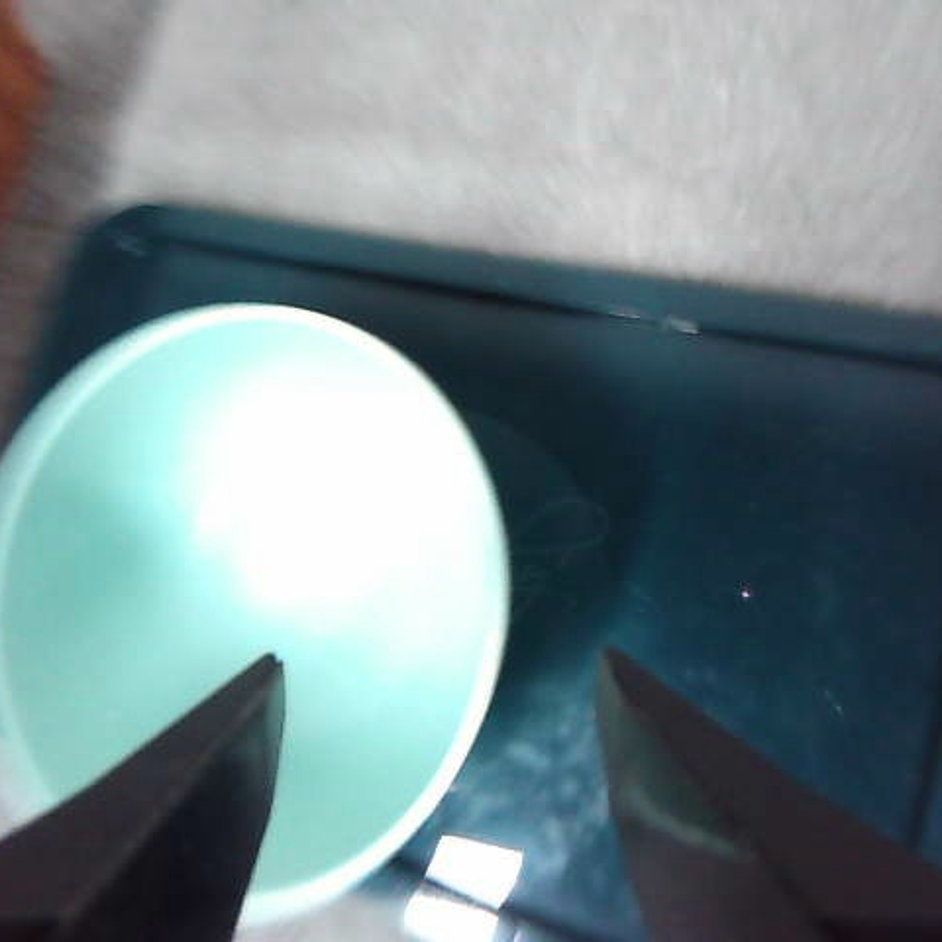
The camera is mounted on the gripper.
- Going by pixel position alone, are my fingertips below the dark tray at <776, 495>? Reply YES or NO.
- YES
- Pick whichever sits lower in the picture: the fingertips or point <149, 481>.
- the fingertips
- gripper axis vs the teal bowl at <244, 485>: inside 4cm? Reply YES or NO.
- NO
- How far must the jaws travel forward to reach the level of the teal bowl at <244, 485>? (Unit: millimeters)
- 112mm
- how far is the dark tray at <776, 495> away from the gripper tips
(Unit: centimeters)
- 11.3cm
